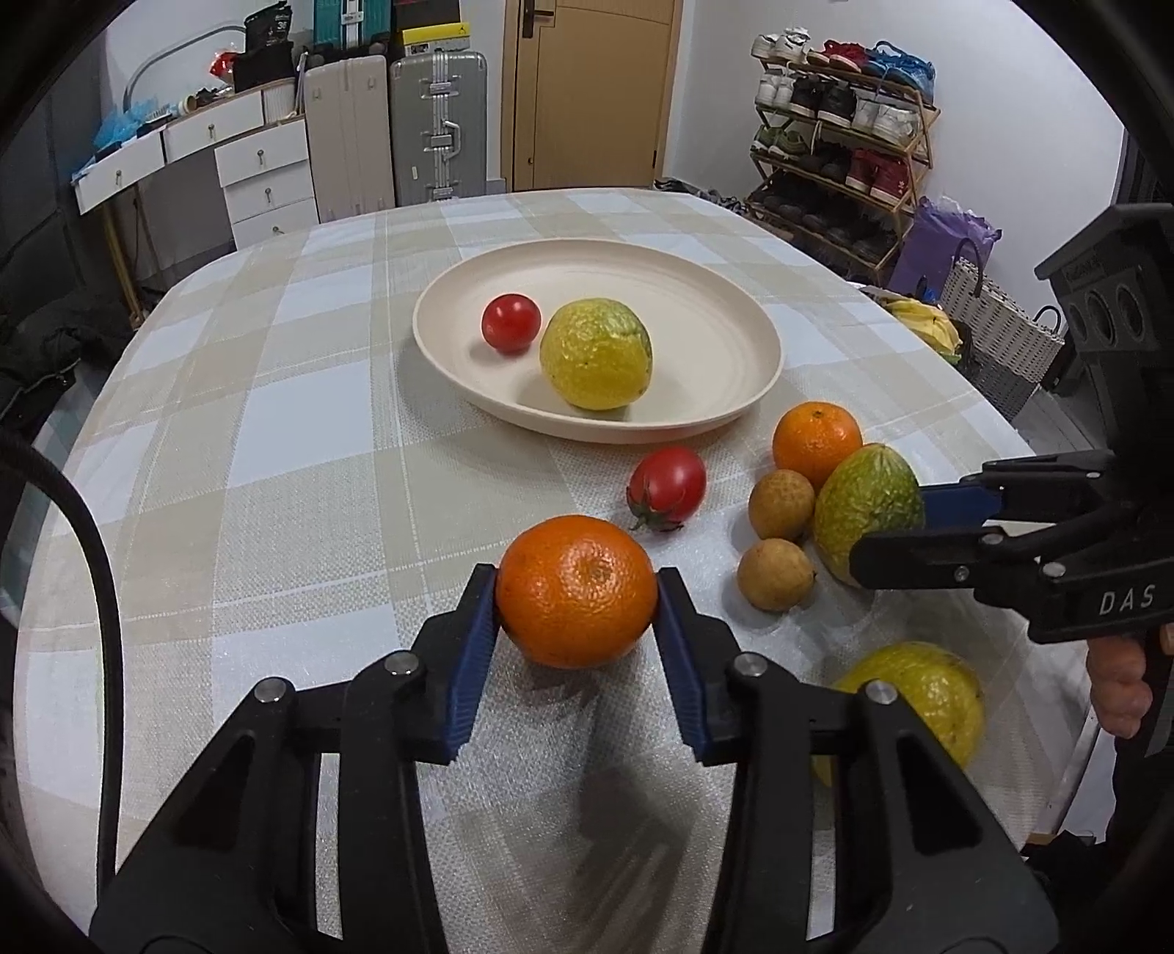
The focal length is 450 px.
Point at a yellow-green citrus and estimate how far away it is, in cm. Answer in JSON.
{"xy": [596, 354], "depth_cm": 20.2}
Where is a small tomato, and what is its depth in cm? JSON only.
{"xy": [511, 323], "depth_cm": 25.3}
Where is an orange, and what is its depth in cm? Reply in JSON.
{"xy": [577, 616], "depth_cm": 9.3}
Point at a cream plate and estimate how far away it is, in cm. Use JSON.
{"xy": [734, 309], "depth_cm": 27.2}
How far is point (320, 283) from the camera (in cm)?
35.3
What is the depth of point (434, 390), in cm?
25.1
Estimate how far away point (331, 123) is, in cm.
125.3
